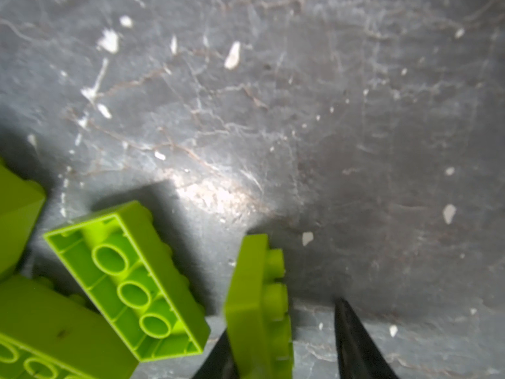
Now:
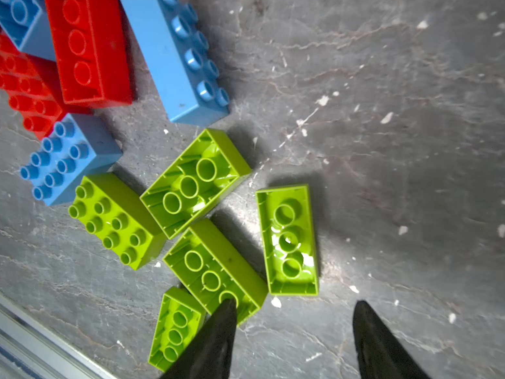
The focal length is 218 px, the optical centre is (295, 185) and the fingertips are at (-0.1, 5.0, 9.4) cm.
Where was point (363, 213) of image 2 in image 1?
[244, 224]
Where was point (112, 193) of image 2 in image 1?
out of view
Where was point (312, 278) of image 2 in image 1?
[187, 333]
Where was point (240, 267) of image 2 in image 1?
[87, 336]
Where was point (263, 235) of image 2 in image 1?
[91, 293]
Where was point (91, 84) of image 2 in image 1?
out of view
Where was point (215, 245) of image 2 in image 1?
[29, 321]
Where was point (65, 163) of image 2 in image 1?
out of view
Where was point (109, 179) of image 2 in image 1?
out of view
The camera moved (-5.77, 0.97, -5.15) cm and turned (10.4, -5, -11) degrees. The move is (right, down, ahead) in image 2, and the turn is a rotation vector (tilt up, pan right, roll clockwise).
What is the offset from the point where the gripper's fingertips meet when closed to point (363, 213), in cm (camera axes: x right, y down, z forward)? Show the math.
In image 1: (244, 224)
Lens distortion: small
Corrected for the turn = (244, 224) rotated by (-10.4, 5, 11) degrees = (251, 256)
Disparity in x = 251 - 363 = -112 px
Pixels from centre = 251 - 295 = -44 px
Depth = (focal length * move right - pixels from centre * move ahead) / disparity = (218 * (-5.77) - (-44) * (-5.15)) / (-112) = (-1257.86 - 226.6) / (-112) = -1484.46 / (-112) = 13.3 cm
Right of the camera = (x - centre x) * depth / focal length = (363 - 295) * 13.3 / 218 = 4.1 cm
Down from the camera = (y - centre y) * depth / focal length = (213 - 185) * 13.3 / 218 = 1.7 cm
Offset = (right, down, depth) - fingertips = (4.1, 1.7, 13.3) - (-0.1, 5.0, 9.4) = (4.2, -3.3, 3.9) cm
Would closing now pinch that exact spot? no
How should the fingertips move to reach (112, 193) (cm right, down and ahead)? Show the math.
In image 1: out of view, so can't triangulate
Depth ~ 15.1 cm
Right of the camera = (x - centre x) * depth / focal length = (112 - 295) * 15.1 / 218 = -12.7 cm
Down from the camera = (y - centre y) * depth / focal length = (193 - 185) * 15.1 / 218 = 0.6 cm
Offset = (right, down, depth) - fingertips = (-12.7, 0.6, 15.1) - (-0.1, 5.0, 9.4) = (-12.6, -4.4, 5.7) cm
Would closing now pinch that exact spot? no
